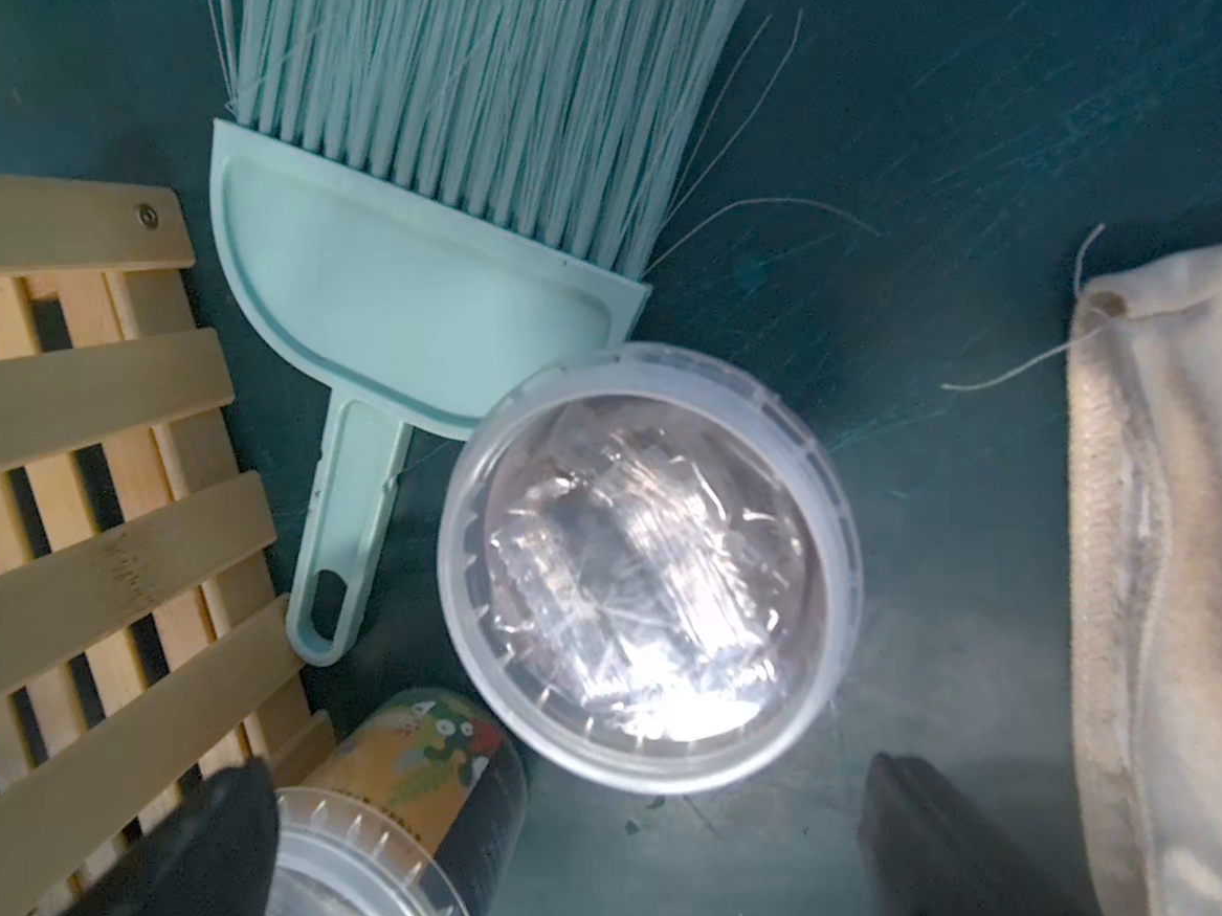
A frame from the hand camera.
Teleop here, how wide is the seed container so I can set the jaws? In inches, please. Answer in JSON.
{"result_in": 2.7}

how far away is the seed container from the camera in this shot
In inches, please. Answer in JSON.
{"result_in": 4.5}

